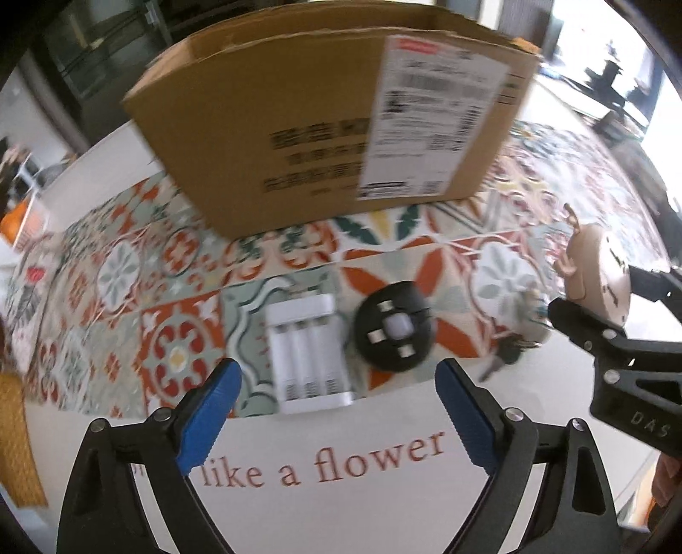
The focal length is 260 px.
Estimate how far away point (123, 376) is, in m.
0.173
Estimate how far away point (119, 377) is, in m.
0.172
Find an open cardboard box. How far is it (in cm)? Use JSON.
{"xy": [332, 141], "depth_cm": 13.2}
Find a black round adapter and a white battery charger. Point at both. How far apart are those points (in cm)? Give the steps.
Black round adapter: at (394, 330), depth ≈ 15.1 cm
White battery charger: at (308, 351), depth ≈ 16.9 cm
Gap across the image ≈ 5.5 cm
Depth gap = 16.9 - 15.1 = 1.8 cm
Total distance = √(gap across the image² + depth gap²) = √(5.5² + 1.8²) = 5.8 cm
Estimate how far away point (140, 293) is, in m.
0.200
